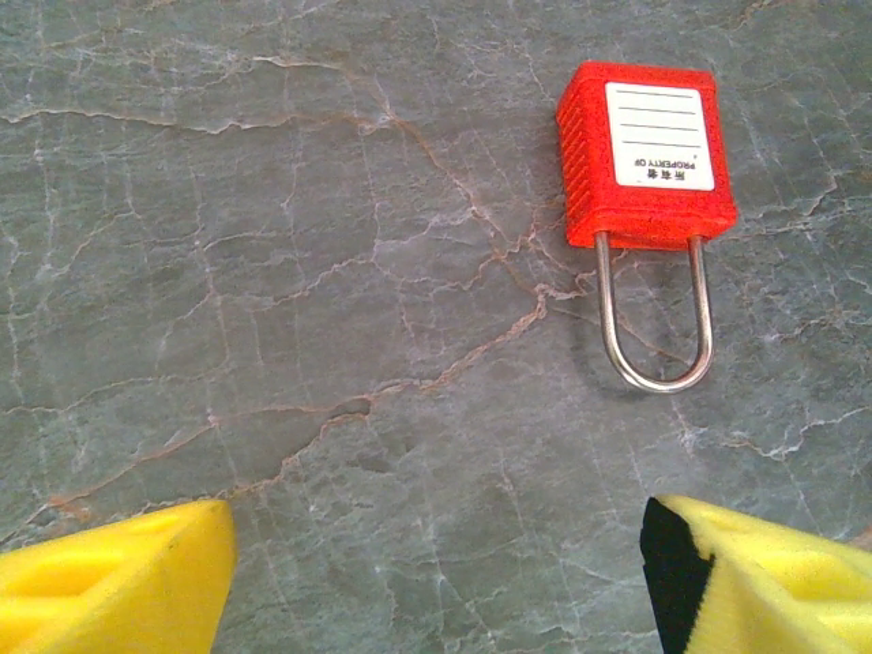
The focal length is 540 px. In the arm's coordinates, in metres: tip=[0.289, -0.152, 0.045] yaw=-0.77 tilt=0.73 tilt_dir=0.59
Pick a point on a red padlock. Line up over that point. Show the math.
Red padlock: at (646, 176)
Going straight down, the gripper lands at: (411, 512)
Error right in the image ≈ 0.056 m
Error up in the image ≈ 0.080 m
Image right, in the arm's axes = (cos(yaw), sin(yaw)) = (cos(-0.77), sin(-0.77)) = (0.718, -0.696)
Image up, in the arm's axes = (-sin(yaw), cos(yaw)) = (0.696, 0.718)
Move = error right × image right + error up × image up = 0.056 × (0.718, -0.696) + 0.080 × (0.696, 0.718) = (0.096, 0.018) m
Goal = tip + move = (0.289, -0.152) + (0.096, 0.018) = (0.385, -0.134) m
Distance to move = √(0.096² + 0.018²) = 0.098 m
Lined up to begin with (within 0.02 m)? 0.098 ≥ 0.02, so no
